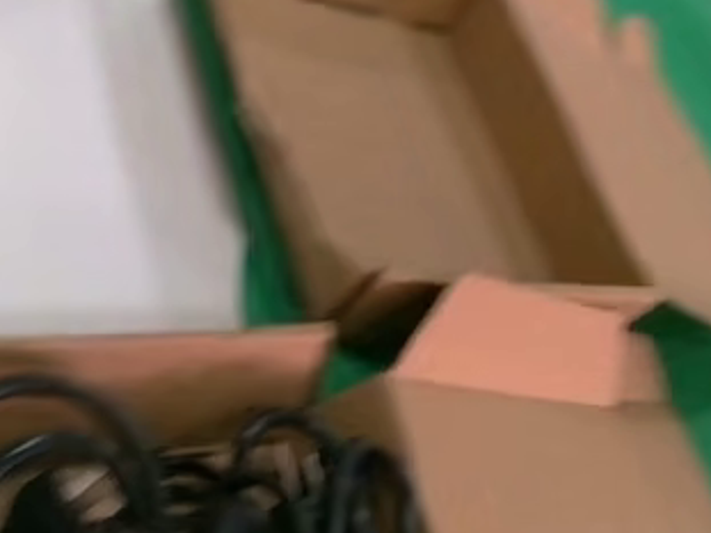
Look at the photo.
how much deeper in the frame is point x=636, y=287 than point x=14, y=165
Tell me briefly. Something like 101 mm.
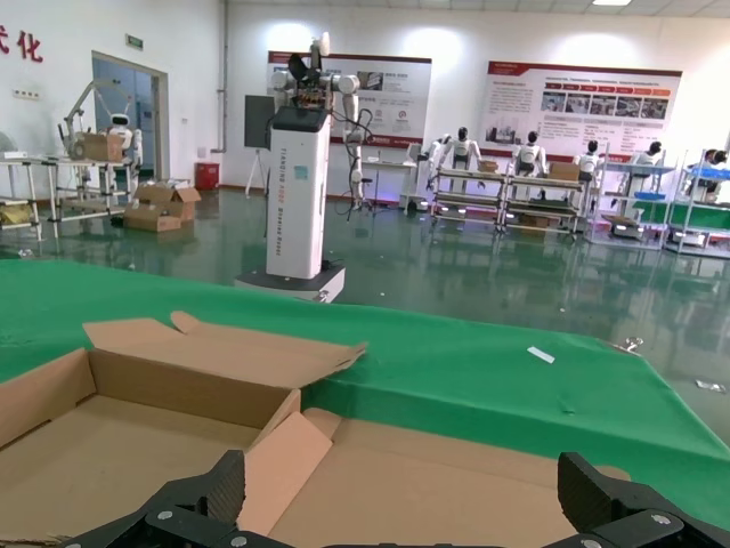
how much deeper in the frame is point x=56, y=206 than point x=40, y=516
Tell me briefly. Something like 3909 mm.
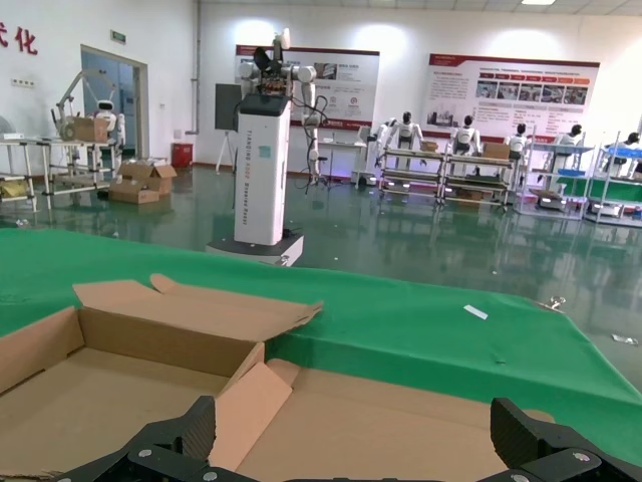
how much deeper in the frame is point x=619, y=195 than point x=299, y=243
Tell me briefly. Something like 2049 mm.
